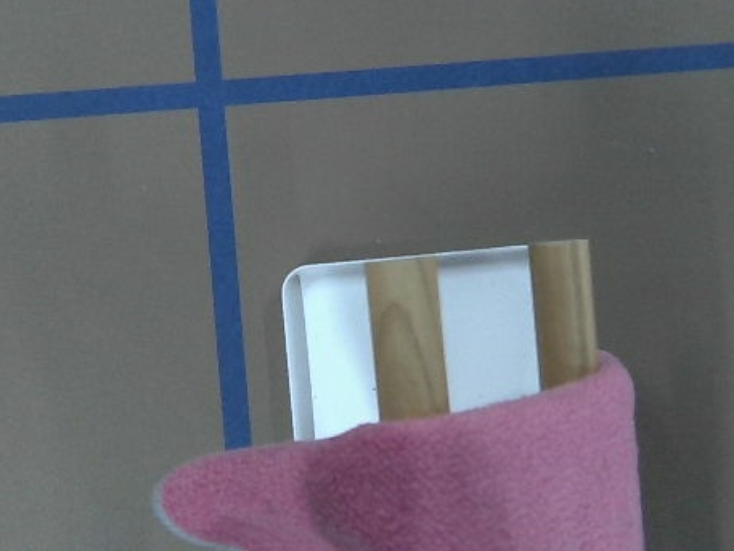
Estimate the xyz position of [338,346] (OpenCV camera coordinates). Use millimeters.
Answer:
(-11, 27, 284)

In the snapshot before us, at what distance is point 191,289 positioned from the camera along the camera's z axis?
284mm

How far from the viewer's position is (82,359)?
0.930 feet

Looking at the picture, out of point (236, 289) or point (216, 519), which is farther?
point (236, 289)

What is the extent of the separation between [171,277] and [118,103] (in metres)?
0.07

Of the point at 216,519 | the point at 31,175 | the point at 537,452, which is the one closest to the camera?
the point at 537,452

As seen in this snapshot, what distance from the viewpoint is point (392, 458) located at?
152 mm

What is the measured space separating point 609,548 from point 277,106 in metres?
0.19

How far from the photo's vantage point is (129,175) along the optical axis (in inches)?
11.11

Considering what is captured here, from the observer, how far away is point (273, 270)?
284 mm

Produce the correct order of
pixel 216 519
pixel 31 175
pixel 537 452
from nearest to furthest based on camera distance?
pixel 537 452 → pixel 216 519 → pixel 31 175

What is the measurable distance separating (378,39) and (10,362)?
0.604ft

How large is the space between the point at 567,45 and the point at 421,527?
0.20m

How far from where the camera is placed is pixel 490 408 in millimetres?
157

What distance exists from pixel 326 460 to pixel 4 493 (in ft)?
0.60

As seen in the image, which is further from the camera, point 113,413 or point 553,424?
point 113,413

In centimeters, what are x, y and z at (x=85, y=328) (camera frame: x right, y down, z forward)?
(-10.5, 2.0, 28.3)

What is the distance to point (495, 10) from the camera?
0.931 feet

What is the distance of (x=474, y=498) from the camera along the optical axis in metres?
0.15

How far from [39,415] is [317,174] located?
0.14 meters

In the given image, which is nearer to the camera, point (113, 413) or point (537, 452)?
point (537, 452)

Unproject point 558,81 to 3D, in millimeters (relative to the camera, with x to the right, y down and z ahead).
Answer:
(74, -75, 285)

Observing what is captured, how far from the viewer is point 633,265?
0.29 m
